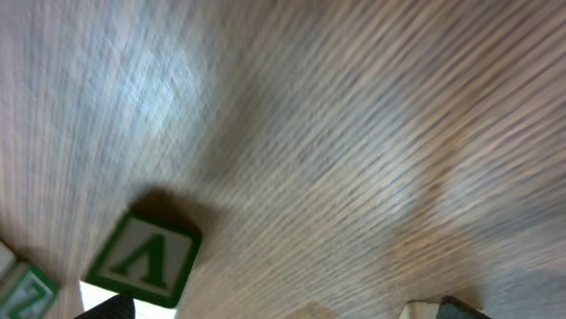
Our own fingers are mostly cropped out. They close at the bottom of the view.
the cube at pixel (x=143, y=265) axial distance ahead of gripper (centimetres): 1.9
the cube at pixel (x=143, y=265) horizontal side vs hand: left
